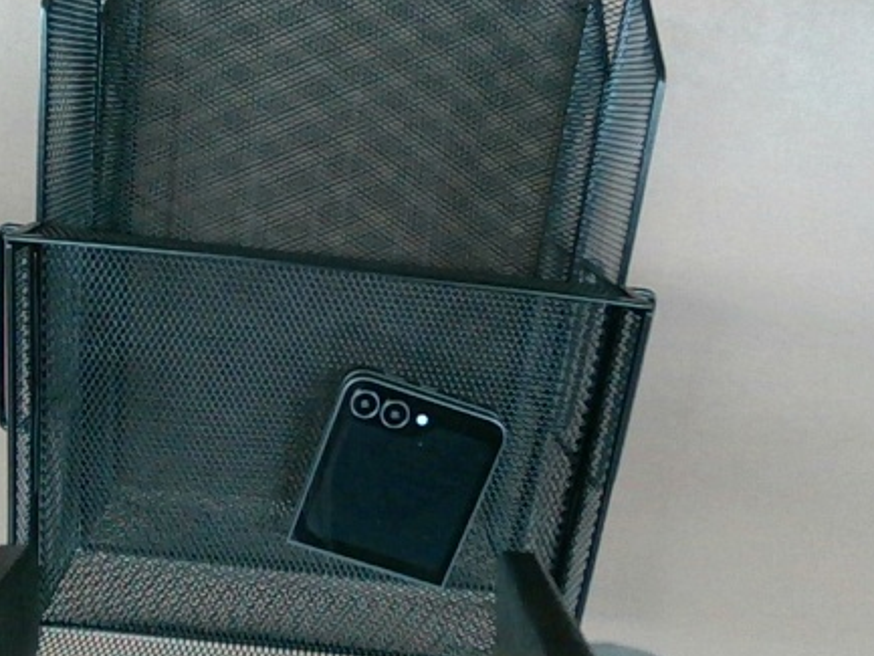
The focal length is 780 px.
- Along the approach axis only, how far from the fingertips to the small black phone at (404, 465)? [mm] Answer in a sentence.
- Along where the gripper points, the separation between its tips and the small black phone at (404, 465) is 160 millimetres.
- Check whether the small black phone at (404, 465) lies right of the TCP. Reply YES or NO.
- YES
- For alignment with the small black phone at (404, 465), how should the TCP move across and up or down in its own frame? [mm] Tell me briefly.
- Shift 45 millimetres right and 34 millimetres down.
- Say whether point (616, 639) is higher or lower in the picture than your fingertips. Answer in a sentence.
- Point (616, 639) is lower in the picture.
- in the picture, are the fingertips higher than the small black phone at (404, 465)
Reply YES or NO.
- NO.
